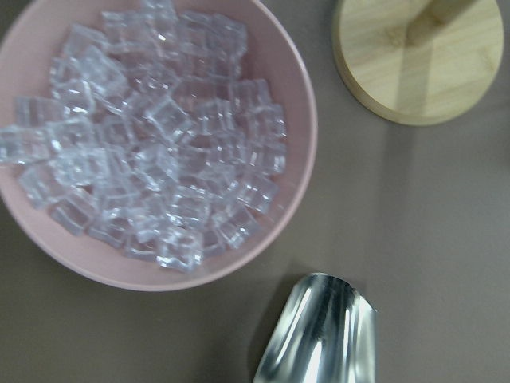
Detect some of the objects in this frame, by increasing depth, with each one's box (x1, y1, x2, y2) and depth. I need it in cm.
- pink bowl: [0, 0, 317, 291], 25.4 cm
- clear plastic ice cube: [0, 125, 51, 164], 25.8 cm
- clear plastic ice cube: [18, 162, 71, 209], 26.4 cm
- clear plastic ice cube: [15, 97, 69, 128], 26.6 cm
- clear plastic ice cube: [62, 23, 108, 58], 27.3 cm
- clear plastic ice cube: [50, 188, 97, 235], 27.5 cm
- clear plastic ice cube: [237, 172, 279, 214], 27.9 cm
- clear plastic ice cube: [52, 80, 96, 116], 28.1 cm
- clear plastic ice cube: [45, 118, 97, 152], 28.1 cm
- clear plastic ice cube: [249, 140, 287, 175], 28.1 cm
- clear plastic ice cube: [79, 46, 128, 97], 28.4 cm
- clear plastic ice cube: [167, 186, 210, 230], 28.7 cm
- clear plastic ice cube: [230, 79, 272, 112], 28.7 cm
- clear plastic ice cube: [96, 116, 138, 148], 29.0 cm
- metal scoop: [253, 274, 376, 383], 29.1 cm
- clear plastic ice cube: [145, 97, 192, 140], 29.4 cm
- clear plastic ice cube: [172, 77, 216, 113], 29.5 cm
- wooden paper towel holder: [333, 0, 504, 125], 31.4 cm

